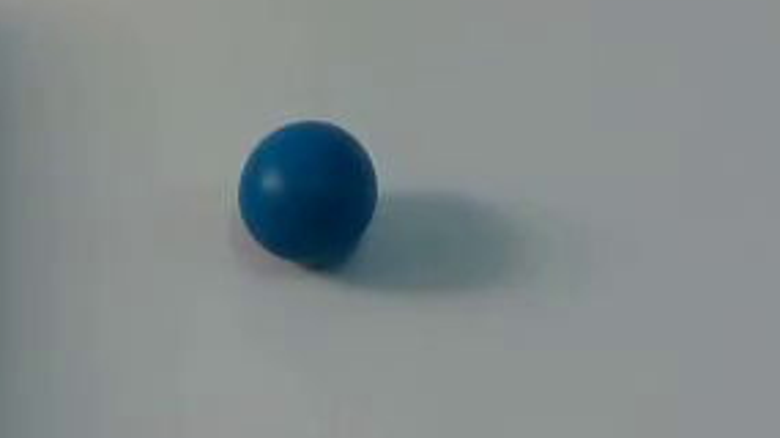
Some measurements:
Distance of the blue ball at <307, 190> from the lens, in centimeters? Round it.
The distance from the camera to the blue ball at <307, 190> is 50 centimeters.
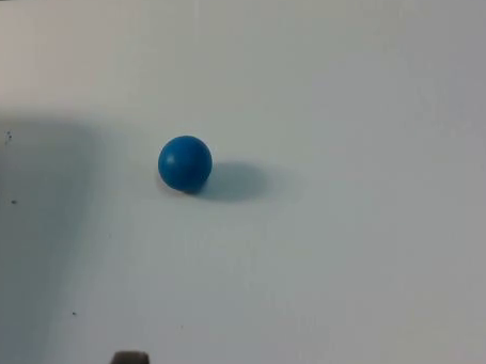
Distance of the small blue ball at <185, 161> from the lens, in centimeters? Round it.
The distance from the camera to the small blue ball at <185, 161> is 50 centimeters.
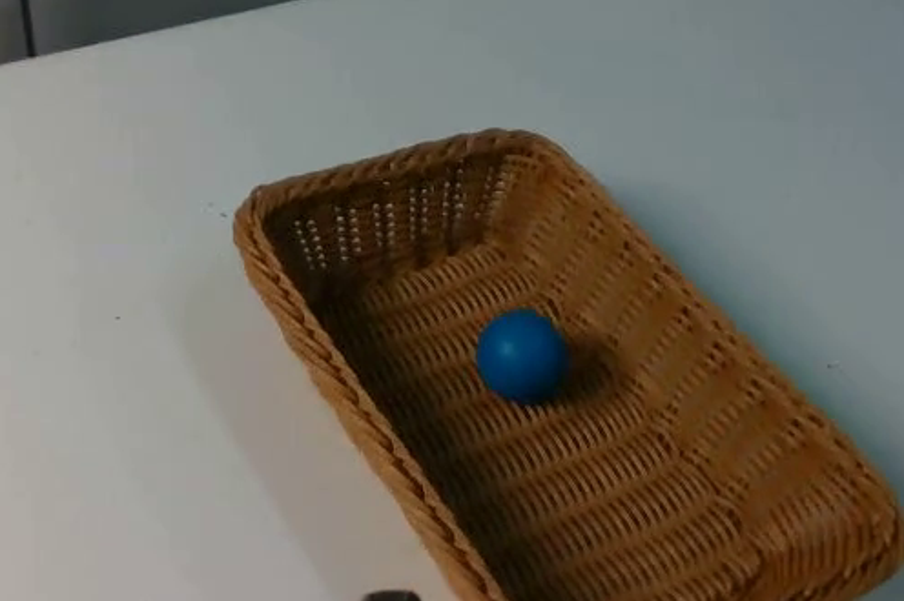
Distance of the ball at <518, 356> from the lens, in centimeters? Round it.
The distance from the camera to the ball at <518, 356> is 52 centimeters.
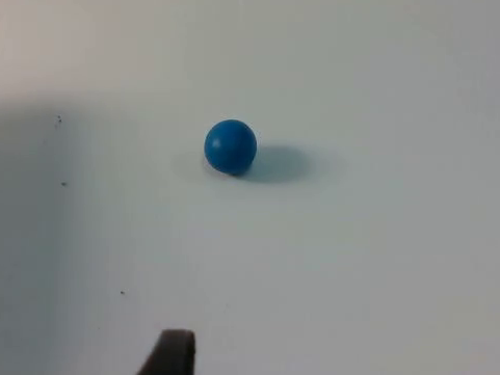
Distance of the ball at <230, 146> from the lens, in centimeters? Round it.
The distance from the camera to the ball at <230, 146> is 50 centimeters.
